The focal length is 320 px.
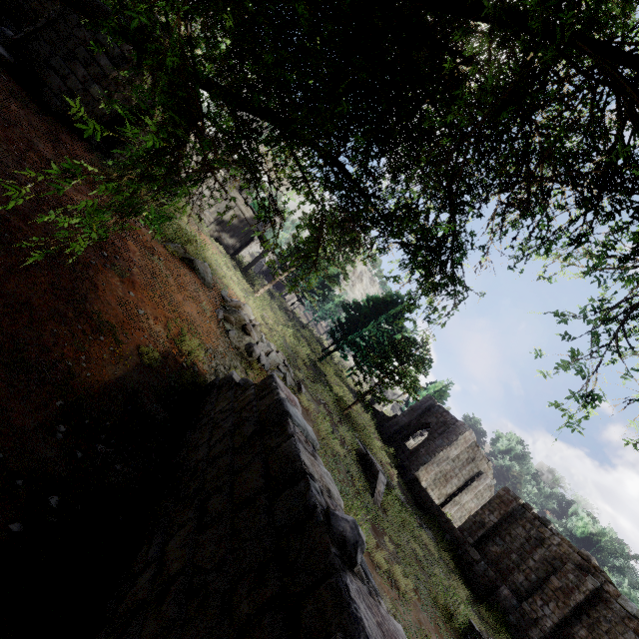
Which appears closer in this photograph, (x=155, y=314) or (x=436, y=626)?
(x=155, y=314)

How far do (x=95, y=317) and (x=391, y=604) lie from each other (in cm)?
1060

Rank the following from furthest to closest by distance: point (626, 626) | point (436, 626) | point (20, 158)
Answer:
point (626, 626), point (436, 626), point (20, 158)

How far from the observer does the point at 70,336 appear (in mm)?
5316

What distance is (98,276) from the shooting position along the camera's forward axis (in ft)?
22.8

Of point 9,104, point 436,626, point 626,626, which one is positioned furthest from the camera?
point 626,626

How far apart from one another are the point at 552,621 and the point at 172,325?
21.7 meters

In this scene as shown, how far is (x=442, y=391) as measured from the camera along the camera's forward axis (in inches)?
1762

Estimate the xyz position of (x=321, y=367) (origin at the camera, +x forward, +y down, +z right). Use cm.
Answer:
(2769, 420, 22)

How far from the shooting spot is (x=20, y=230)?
5738mm

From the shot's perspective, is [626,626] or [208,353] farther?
[626,626]

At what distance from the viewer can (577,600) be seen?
15.2 m

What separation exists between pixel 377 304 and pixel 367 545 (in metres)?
22.8

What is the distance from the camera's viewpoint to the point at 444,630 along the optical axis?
10602 millimetres

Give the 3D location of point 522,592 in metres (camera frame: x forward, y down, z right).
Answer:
(16.89, 14.44, 10.74)

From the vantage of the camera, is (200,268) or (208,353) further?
(200,268)

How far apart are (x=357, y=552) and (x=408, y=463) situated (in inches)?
1052

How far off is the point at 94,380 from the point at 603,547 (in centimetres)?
6691

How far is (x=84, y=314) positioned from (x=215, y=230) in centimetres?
2303

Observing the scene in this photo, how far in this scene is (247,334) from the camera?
1309 cm

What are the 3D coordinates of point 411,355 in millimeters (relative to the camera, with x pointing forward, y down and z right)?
(20594, 2349, 5953)

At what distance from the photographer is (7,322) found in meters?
4.45

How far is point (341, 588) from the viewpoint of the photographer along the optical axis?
2070 mm
